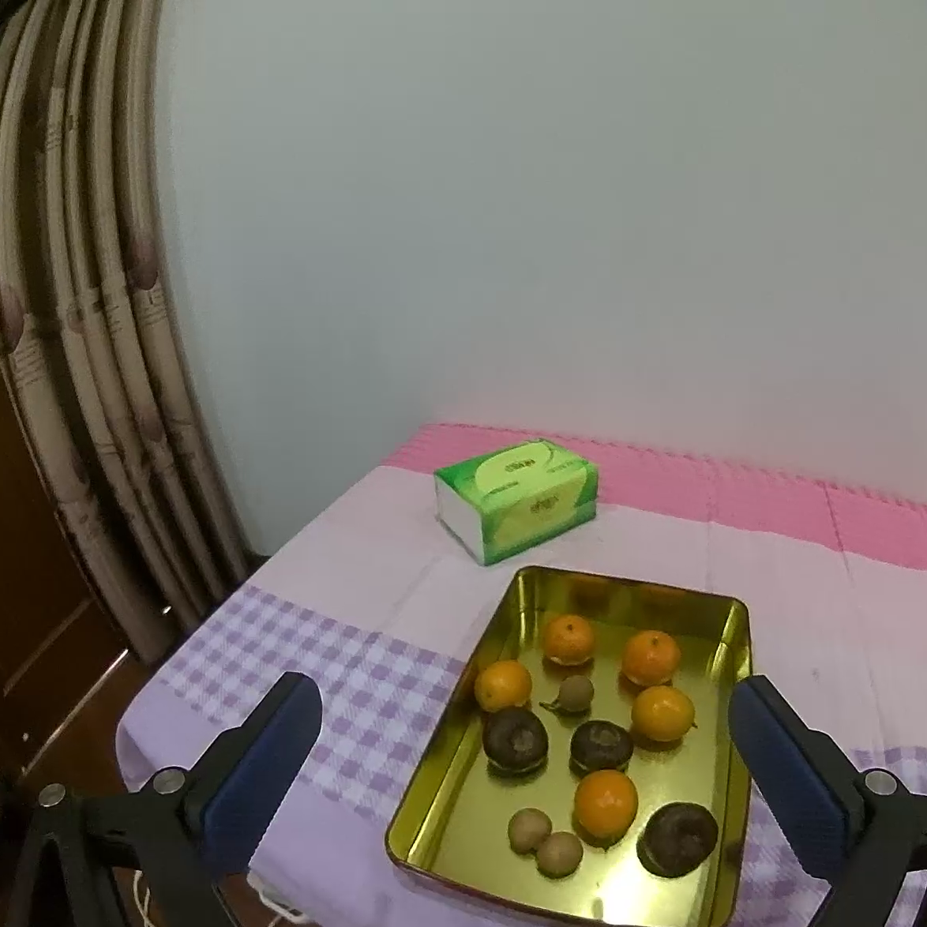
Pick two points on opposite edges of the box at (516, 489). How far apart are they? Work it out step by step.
Physical span: about 9.9 cm
Opposite edges: (503, 449), (535, 544)
Apparent span = sqrt((535 - 503)^2 + (544 - 449)^2) = 100 px
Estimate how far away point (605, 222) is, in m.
0.474
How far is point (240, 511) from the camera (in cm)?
107.6
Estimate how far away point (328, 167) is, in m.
0.522
